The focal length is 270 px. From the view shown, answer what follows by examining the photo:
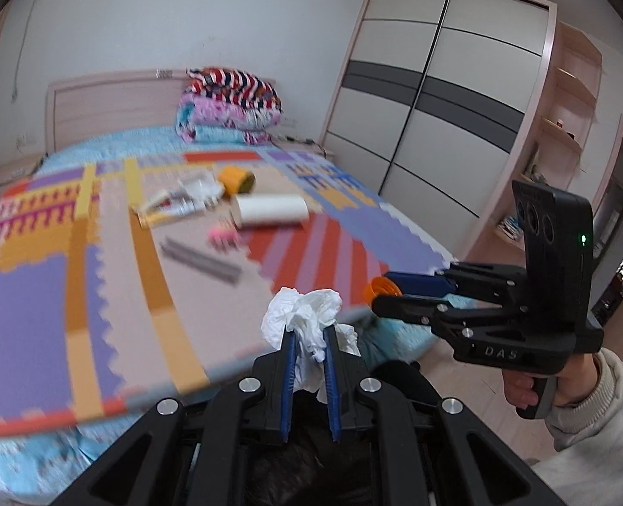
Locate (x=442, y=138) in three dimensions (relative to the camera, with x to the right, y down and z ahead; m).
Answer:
(0.928, -0.822, 1.600)

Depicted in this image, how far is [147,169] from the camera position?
0.413 metres

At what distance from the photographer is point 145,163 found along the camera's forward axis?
427 mm

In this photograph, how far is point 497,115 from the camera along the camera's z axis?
1246 millimetres

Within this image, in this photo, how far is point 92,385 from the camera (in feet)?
0.431

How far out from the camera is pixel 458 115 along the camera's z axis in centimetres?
145.8

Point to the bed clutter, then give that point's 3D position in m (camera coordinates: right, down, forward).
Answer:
[197,201], at (-0.160, -0.074, 0.347)

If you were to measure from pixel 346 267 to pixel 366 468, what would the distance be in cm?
29.9

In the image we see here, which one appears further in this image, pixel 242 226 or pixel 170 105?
pixel 170 105

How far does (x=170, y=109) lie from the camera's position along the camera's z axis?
1.557 meters

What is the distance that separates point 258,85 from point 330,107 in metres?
1.001

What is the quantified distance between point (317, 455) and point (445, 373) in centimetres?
107.3

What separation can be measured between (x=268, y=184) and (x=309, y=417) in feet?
1.323

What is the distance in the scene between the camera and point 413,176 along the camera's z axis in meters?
1.842

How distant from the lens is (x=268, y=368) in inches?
3.46

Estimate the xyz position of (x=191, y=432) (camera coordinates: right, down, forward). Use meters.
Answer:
(-0.034, 0.051, 0.058)

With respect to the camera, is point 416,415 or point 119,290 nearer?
point 416,415

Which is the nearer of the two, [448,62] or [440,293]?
[440,293]
